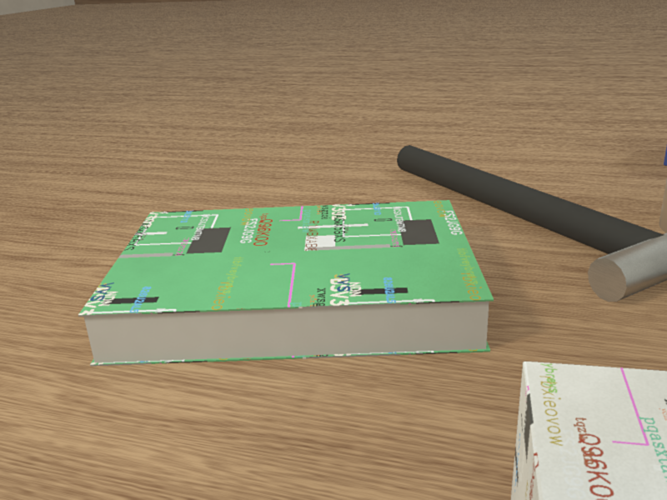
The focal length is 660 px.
Operator: Which of the book at (291, 286) and the spot at pixel (263, 197) is at the greater distance from the camera?
Robot: the spot at pixel (263, 197)
Operator: What's the length of the vector from the book at (291, 286) to the spot at pixel (562, 455)?
Robot: about 8.1 in
Operator: Has the spot at pixel (519, 458) got more than 4 in of space between it and the camera? Answer yes or no.
Robot: yes
